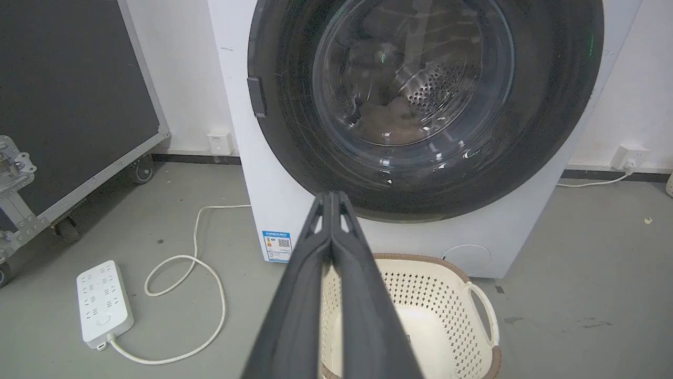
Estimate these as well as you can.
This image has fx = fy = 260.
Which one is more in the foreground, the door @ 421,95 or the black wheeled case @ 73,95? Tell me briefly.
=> I'd say the door.
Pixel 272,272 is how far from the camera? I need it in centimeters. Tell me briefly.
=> 69 cm or so.
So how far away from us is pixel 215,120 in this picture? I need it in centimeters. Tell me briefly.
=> Maybe 110 cm.
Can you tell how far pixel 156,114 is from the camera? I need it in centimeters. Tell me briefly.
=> Roughly 107 cm.
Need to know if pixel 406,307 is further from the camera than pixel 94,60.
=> Nope.
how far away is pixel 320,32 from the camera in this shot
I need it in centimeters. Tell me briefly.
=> Roughly 39 cm from the viewpoint.
